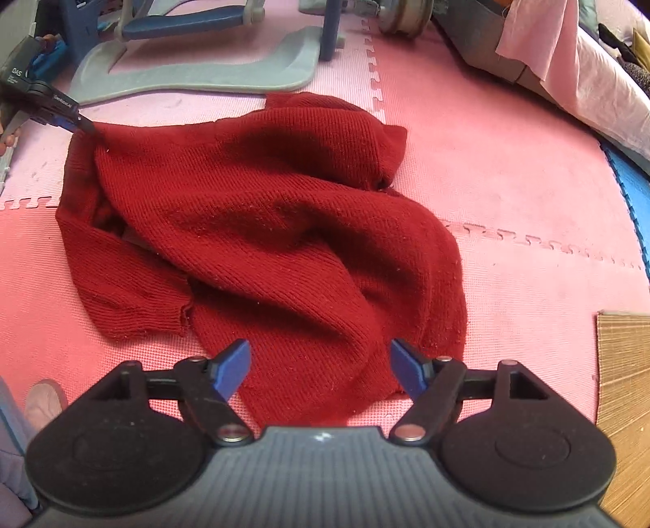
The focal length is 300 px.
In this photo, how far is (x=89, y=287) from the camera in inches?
13.16

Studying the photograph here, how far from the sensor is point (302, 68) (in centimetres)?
52.3

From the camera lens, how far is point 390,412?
0.339 metres

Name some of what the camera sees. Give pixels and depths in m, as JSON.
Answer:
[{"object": "pink foam mat", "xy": [507, 170], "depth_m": 0.513}, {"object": "red sweater", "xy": [264, 227], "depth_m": 0.357}]

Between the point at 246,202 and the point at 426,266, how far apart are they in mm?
226

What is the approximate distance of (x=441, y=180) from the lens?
0.475 m

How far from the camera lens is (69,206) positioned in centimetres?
34.8

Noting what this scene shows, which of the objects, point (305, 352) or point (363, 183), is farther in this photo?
point (363, 183)

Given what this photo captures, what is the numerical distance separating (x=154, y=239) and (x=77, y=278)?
6.17 inches

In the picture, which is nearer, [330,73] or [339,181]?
[339,181]

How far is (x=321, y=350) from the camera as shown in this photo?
33.6cm

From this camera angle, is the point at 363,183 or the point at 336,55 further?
the point at 336,55

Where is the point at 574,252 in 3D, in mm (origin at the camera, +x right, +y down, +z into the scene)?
(542, -36, 464)

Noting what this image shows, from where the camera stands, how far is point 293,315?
1.102 feet

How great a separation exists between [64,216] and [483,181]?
737 millimetres

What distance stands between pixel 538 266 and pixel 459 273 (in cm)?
22.4

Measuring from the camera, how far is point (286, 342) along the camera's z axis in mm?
344

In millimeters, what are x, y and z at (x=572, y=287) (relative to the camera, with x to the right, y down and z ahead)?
(499, 34, 433)
